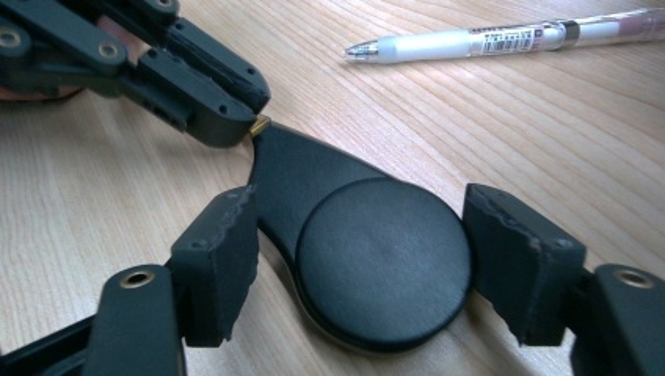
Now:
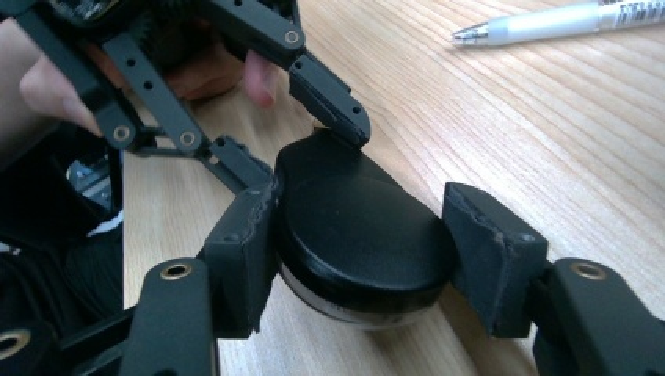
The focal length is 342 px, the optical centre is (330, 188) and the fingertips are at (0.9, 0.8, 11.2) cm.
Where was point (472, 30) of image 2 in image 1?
[364, 47]
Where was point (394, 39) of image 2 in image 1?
[286, 51]
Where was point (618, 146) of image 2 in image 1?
[496, 161]
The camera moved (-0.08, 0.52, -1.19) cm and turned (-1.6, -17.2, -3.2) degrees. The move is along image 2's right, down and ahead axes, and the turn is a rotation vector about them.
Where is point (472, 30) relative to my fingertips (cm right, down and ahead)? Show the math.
Same point in image 1: (364, 47)
Lens distortion: small, but there's too little parallax to triangulate reliably
Depth by eye ~ 14.9 cm
Right of the camera ~ 6.3 cm
Down from the camera ~ -7.0 cm
Offset = (right, down, depth) - fingertips = (6.3, -7.0, 14.9) - (0.9, 0.8, 11.2) = (5.4, -7.8, 3.7) cm
Between the fingers? no
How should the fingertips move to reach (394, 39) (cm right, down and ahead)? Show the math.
Same point in image 1: (286, 51)
Lens distortion: small
Without the rotation = (286, 51) rotated by (1.6, 17.2, 3.2) degrees = (398, 39)
Shift in x = 398 - 394 = 4 px, too small to triangulate
Depth by eye ~ 18.0 cm
Right of the camera = (x - centre x) * depth / focal length = (394 - 330) * 18.0 / 342 = 3.4 cm
Down from the camera = (y - centre y) * depth / focal length = (39 - 188) * 18.0 / 342 = -7.8 cm
Offset = (right, down, depth) - fingertips = (3.4, -7.8, 18.0) - (0.9, 0.8, 11.2) = (2.5, -8.6, 6.8) cm
Between the fingers? no
